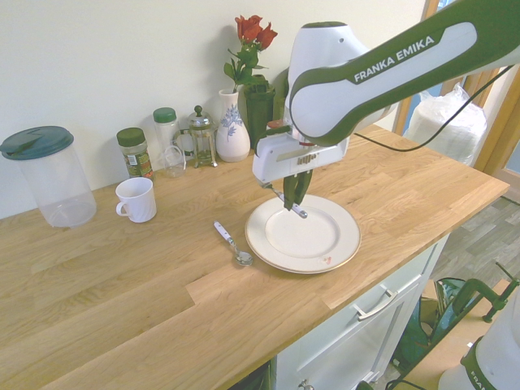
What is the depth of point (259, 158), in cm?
54.8
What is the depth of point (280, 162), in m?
0.561
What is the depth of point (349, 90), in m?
0.357
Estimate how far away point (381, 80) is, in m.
0.333
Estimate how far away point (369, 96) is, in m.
0.347
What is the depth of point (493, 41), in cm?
27.0
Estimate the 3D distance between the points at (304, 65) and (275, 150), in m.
0.140
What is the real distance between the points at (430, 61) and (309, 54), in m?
0.198
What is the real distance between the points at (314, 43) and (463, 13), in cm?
21.0
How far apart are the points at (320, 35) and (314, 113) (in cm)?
13.8
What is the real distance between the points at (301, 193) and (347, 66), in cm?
33.0
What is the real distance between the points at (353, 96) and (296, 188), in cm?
29.7
